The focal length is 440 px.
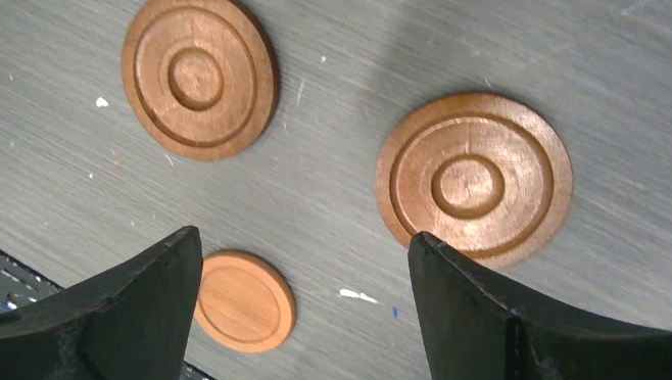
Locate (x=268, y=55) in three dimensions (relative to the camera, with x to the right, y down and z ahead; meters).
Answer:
(-0.041, -0.080, 0.261)

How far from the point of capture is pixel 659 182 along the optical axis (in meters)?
0.246

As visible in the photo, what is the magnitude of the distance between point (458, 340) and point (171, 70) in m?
0.252

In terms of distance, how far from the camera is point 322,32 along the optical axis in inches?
10.19

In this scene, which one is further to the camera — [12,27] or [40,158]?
[40,158]

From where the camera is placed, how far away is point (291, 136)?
28.7 cm

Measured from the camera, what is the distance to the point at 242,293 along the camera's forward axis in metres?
0.335

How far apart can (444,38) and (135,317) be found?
0.215 meters

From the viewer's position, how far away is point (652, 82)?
230 millimetres

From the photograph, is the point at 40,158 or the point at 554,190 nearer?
the point at 554,190

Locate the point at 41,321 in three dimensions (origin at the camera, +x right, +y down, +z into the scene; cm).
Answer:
(-4.9, 2.2, 7.0)

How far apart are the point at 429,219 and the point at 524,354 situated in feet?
0.672

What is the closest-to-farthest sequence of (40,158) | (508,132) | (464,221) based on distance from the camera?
(508,132) → (464,221) → (40,158)

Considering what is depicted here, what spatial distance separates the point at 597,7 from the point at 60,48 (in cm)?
33.8

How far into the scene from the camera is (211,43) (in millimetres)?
267

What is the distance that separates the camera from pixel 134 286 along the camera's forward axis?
92mm

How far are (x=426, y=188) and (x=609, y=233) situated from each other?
0.351ft

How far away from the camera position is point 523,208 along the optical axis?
258 millimetres

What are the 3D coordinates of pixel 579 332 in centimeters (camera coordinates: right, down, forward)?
(3.4, 2.0, 6.4)

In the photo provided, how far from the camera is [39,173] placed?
0.351 m

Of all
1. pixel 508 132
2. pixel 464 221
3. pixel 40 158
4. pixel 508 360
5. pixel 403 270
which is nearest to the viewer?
pixel 508 360

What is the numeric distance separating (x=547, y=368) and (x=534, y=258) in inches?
9.15

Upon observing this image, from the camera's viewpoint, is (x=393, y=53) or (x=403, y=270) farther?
(x=403, y=270)
